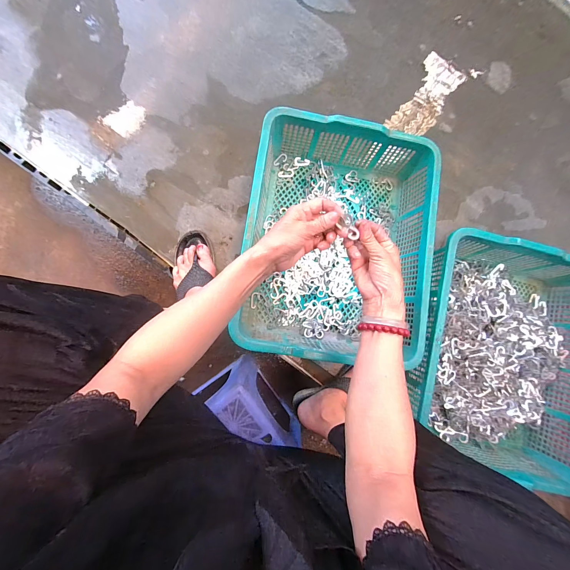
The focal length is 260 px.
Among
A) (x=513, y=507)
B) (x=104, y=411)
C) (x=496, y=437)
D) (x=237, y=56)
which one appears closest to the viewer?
(x=104, y=411)

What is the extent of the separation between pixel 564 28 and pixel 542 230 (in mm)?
583

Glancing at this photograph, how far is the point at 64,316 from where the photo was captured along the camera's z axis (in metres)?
0.29

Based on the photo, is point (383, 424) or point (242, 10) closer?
point (383, 424)

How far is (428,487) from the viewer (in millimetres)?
307

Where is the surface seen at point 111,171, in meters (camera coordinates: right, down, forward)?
(-0.400, -0.263, 0.611)

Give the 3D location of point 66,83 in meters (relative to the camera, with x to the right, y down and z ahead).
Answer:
(-0.520, -0.480, 0.630)

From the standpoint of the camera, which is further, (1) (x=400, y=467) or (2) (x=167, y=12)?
(2) (x=167, y=12)

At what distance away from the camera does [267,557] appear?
0.640 ft

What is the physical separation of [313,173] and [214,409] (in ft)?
1.86

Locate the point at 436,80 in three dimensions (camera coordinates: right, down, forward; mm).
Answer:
(396, -535, 691)

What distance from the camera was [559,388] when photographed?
607mm

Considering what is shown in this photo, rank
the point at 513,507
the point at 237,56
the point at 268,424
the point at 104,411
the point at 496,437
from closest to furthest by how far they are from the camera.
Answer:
the point at 104,411, the point at 513,507, the point at 268,424, the point at 496,437, the point at 237,56

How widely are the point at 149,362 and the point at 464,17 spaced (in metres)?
1.14

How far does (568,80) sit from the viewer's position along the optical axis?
2.469 feet

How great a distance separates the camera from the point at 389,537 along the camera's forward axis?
0.23m

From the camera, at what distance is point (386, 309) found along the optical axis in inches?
14.08

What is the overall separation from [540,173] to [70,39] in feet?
4.08

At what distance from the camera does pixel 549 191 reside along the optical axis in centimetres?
70.9

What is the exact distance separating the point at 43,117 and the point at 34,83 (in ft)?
0.31

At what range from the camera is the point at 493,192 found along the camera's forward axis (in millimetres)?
686

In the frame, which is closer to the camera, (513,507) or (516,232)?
(513,507)

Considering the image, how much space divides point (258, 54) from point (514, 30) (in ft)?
2.40
